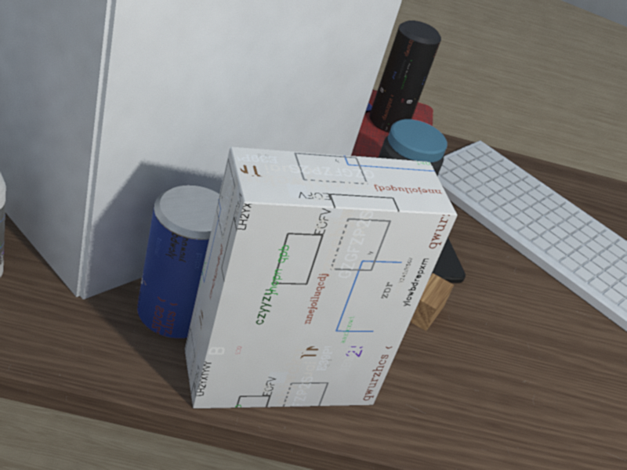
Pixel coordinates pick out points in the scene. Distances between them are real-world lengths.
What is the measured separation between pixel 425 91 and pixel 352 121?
89.94 inches

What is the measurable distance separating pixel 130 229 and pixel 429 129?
358 millimetres

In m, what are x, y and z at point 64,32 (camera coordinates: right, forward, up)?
(-0.183, 0.644, 0.149)

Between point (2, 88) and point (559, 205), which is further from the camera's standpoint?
point (559, 205)

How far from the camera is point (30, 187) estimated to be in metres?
0.766

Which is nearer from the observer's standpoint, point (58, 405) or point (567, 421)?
point (58, 405)

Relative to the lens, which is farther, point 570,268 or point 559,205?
point 559,205

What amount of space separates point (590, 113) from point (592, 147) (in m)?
0.264

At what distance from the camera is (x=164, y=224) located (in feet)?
2.233

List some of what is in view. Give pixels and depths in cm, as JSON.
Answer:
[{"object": "keyboard", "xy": [540, 226], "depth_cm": 99.3}, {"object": "can", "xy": [404, 74], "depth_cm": 104.8}]

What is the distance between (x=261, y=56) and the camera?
723 mm

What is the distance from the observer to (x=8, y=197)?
2.647 ft

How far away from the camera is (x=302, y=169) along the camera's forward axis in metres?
0.615

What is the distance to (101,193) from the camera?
0.695 meters

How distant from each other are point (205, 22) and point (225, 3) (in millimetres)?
21

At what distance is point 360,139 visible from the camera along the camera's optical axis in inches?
42.37

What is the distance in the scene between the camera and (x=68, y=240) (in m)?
0.740

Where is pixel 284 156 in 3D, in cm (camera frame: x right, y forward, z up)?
(-2.1, 62.2, 5.6)
